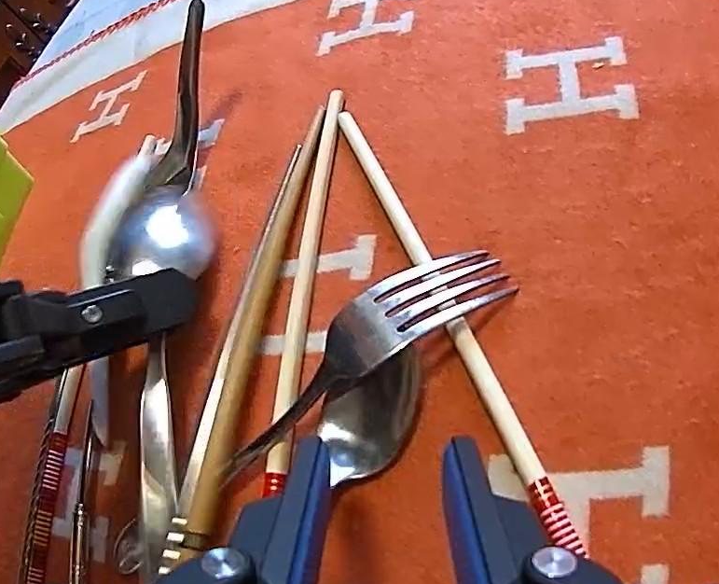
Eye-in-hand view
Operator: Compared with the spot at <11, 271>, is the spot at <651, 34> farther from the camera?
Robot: Nope
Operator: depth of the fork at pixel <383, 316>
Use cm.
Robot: Around 14.9 cm
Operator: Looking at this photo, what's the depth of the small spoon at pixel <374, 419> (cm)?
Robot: Around 14.8 cm
